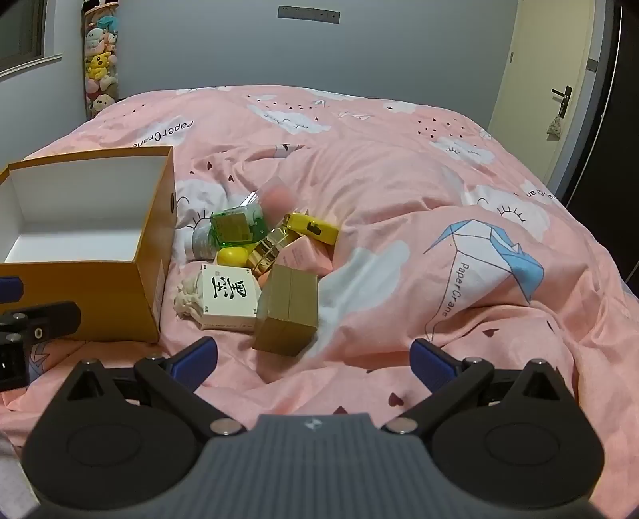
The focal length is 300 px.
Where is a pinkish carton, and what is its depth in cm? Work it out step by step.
Pixel: (304, 255)
Opposite edges: (283, 248), (330, 261)
Apparent size = √((330 - 283)² + (261 - 248)²) = 49 px
Actual size ≈ 5.0 cm
Distance from the camera = focal length · actual size / apparent size = 300 · 5.0 / 49 = 30.6 cm
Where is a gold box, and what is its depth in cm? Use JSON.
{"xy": [287, 311], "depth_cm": 23.9}
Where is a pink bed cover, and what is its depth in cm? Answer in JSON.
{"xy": [399, 167], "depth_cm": 36.0}
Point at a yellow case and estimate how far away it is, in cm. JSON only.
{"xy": [314, 227], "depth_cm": 30.9}
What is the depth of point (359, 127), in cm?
82.9
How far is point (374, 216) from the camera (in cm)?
30.5
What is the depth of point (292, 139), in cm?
64.4
